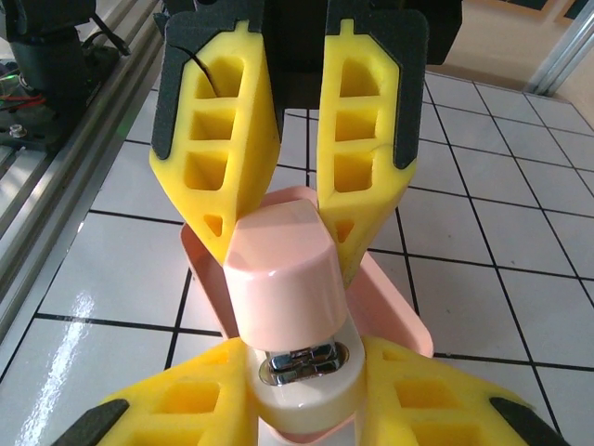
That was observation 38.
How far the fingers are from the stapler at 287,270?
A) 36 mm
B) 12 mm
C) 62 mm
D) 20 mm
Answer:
A
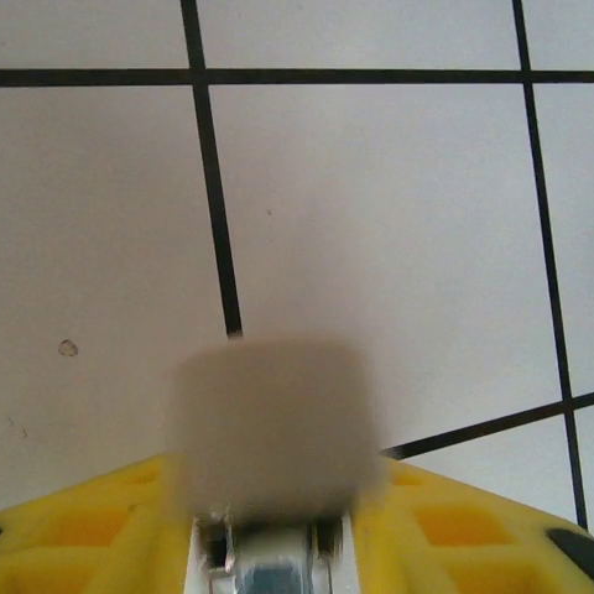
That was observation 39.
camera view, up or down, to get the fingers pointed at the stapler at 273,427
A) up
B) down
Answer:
A
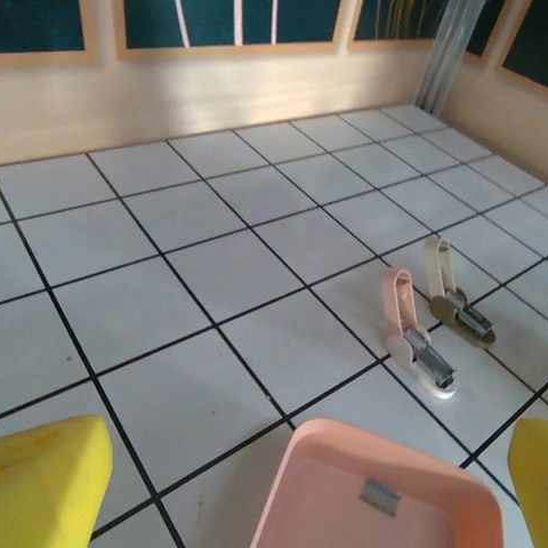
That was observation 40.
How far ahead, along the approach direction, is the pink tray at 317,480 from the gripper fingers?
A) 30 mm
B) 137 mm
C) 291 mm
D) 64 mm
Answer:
B
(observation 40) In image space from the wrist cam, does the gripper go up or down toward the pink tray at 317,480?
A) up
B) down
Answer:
B
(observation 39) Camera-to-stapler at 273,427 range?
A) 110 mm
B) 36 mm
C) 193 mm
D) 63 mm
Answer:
D
